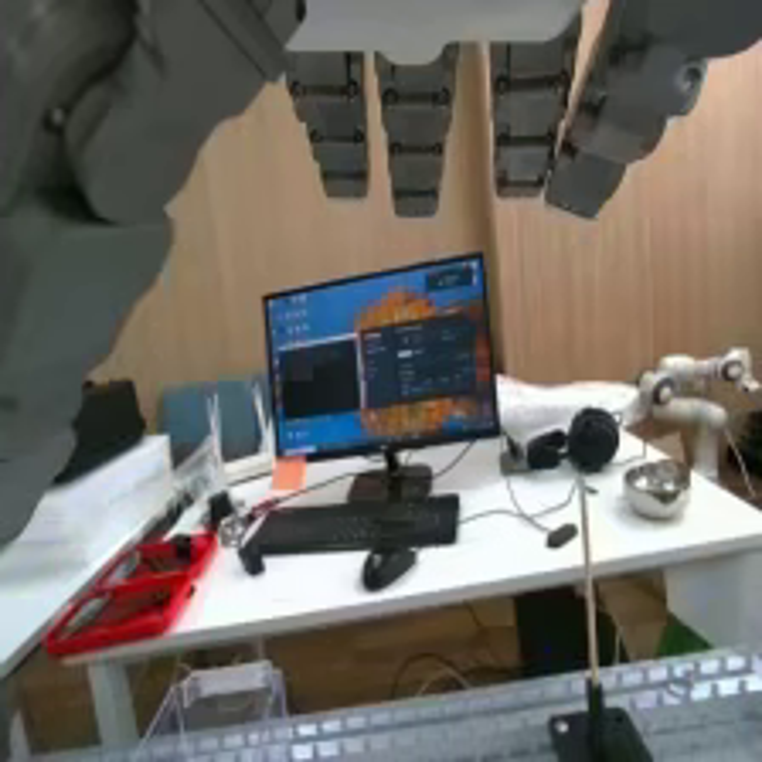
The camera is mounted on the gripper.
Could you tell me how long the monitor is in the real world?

53.7 cm.

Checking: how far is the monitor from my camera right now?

109.6 cm, roughly.

